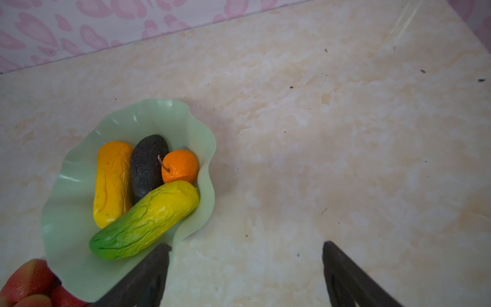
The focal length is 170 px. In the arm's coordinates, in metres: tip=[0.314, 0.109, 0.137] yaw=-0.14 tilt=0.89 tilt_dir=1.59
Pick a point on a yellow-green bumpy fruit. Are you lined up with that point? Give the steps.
Yellow-green bumpy fruit: pixel (173, 200)
Where the gripper would land, going straight down: (264, 241)
Offset right in the image ≈ -0.094 m
Offset up in the image ≈ 0.040 m
Image right, in the arm's axes = (cos(yaw), sin(yaw)) = (cos(-0.14), sin(-0.14)) = (0.990, -0.140)
Image up, in the arm's axes = (-sin(yaw), cos(yaw)) = (0.140, 0.990)
Move = offset right × image right + offset up × image up = -0.094 × (0.990, -0.140) + 0.040 × (0.140, 0.990) = (-0.087, 0.053) m
Goal = tip + move = (0.314, 0.109) + (-0.087, 0.053) = (0.227, 0.162) m
Length of the move = √((-0.087)² + 0.053²) = 0.102 m
Lined up (within 0.02 m)? 0.102 ≥ 0.02, so no
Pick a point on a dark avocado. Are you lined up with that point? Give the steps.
Dark avocado: pixel (145, 171)
Where the gripper would land, going straight down: (264, 241)
Offset right in the image ≈ -0.148 m
Offset up in the image ≈ 0.081 m
Image right, in the arm's axes = (cos(yaw), sin(yaw)) = (cos(-0.14), sin(-0.14)) = (0.990, -0.140)
Image up, in the arm's axes = (-sin(yaw), cos(yaw)) = (0.140, 0.990)
Move = offset right × image right + offset up × image up = -0.148 × (0.990, -0.140) + 0.081 × (0.140, 0.990) = (-0.135, 0.101) m
Goal = tip + move = (0.314, 0.109) + (-0.135, 0.101) = (0.179, 0.210) m
Length of the move = √((-0.135)² + 0.101²) = 0.169 m
Lined up (within 0.02 m)? 0.169 ≥ 0.02, so no
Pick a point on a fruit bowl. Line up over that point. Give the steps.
Fruit bowl: pixel (89, 275)
Where the gripper would land, going straight down: (264, 241)
Offset right in the image ≈ -0.182 m
Offset up in the image ≈ -0.029 m
Image right, in the arm's axes = (cos(yaw), sin(yaw)) = (cos(-0.14), sin(-0.14)) = (0.990, -0.140)
Image up, in the arm's axes = (-sin(yaw), cos(yaw)) = (0.140, 0.990)
Move = offset right × image right + offset up × image up = -0.182 × (0.990, -0.140) + (-0.029) × (0.140, 0.990) = (-0.184, -0.003) m
Goal = tip + move = (0.314, 0.109) + (-0.184, -0.003) = (0.130, 0.106) m
Length of the move = √((-0.184)² + (-0.003)²) = 0.184 m
Lined up before the move (within 0.02 m)? 0.184 ≥ 0.02, so no
